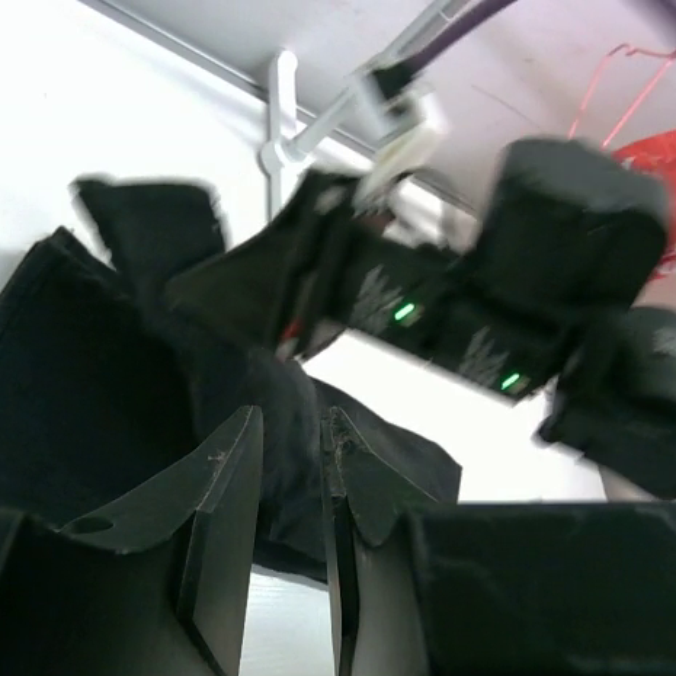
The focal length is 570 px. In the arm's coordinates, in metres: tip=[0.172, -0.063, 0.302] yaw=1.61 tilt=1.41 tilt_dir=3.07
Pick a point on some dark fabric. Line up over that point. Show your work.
Dark fabric: at (86, 385)
Spot straight below the gripper: (38, 563)
Offset right in the picture ~ 0.007 m
Offset up in the picture ~ 0.132 m
Picture right, in the arm's axes = (cos(yaw), sin(yaw)) = (cos(1.61), sin(1.61)) = (-0.039, 0.999)
Picture up, in the arm's axes = (-sin(yaw), cos(yaw)) = (-0.999, -0.039)
Move = offset right * picture right + offset up * picture up = 0.007 * (-0.039, 0.999) + 0.132 * (-0.999, -0.039) = (-0.132, 0.002) m
Goal = tip + move = (0.172, -0.063) + (-0.132, 0.002) = (0.040, -0.061) m
Length of the move = sqrt((-0.132)**2 + 0.002**2) = 0.132 m
Lined up before moving (within 0.02 m)? 0.132 >= 0.02, so no
